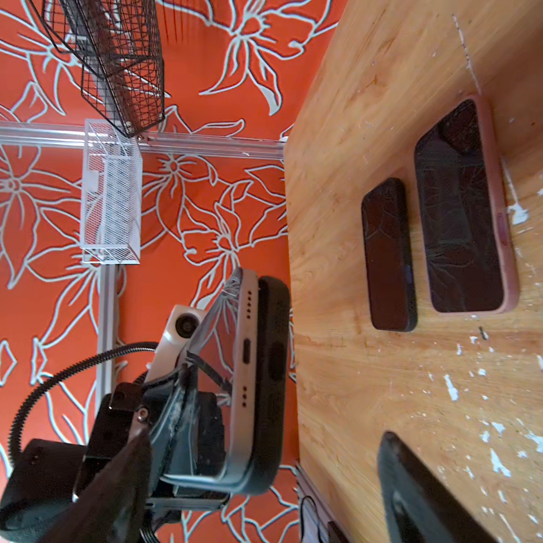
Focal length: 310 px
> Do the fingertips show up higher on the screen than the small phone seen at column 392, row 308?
no
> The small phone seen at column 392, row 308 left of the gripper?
no
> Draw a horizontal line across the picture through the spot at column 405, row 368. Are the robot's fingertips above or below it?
below
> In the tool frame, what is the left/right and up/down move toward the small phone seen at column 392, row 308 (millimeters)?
right by 137, down by 96
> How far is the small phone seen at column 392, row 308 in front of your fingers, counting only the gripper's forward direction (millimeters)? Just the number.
215
